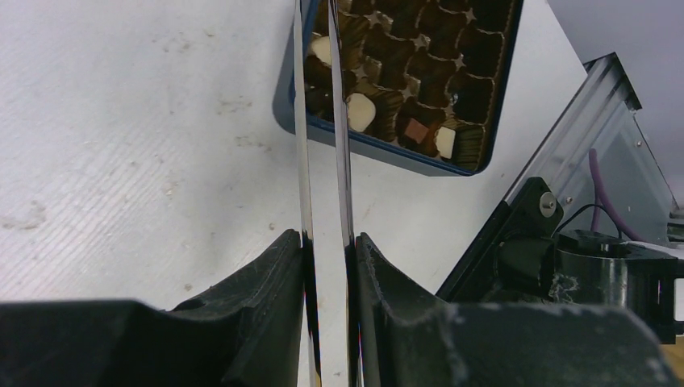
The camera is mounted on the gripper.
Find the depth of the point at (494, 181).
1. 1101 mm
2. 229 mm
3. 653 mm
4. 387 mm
4
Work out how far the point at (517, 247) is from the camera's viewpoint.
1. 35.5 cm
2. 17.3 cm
1
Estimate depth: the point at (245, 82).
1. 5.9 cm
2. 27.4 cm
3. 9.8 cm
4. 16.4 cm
2
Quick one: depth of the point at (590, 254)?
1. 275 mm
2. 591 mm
1
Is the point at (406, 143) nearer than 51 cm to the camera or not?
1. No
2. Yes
2
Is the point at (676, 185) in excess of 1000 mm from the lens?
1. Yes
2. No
2
